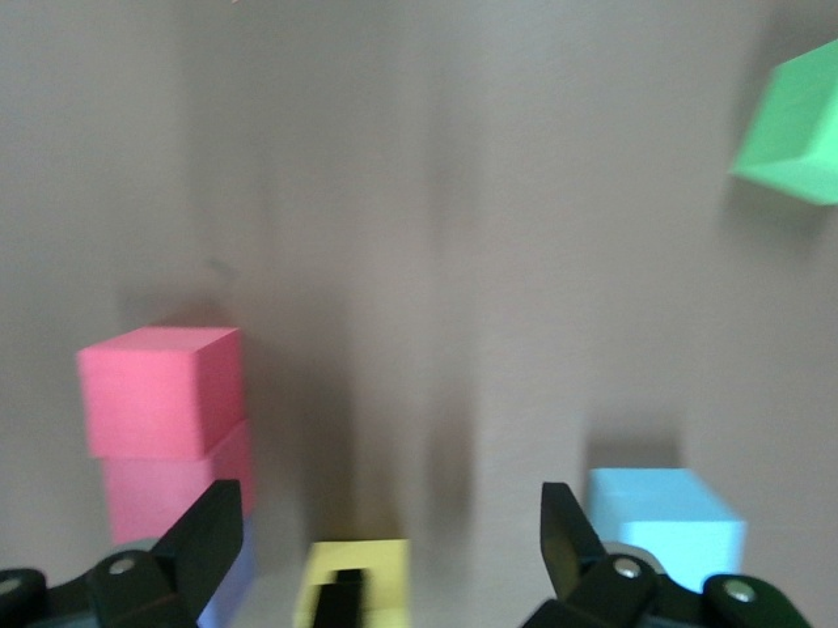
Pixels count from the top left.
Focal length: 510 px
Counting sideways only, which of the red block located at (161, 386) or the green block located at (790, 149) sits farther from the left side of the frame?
the green block
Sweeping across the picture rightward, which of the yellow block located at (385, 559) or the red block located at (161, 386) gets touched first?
the red block
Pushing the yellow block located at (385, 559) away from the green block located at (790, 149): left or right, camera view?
left
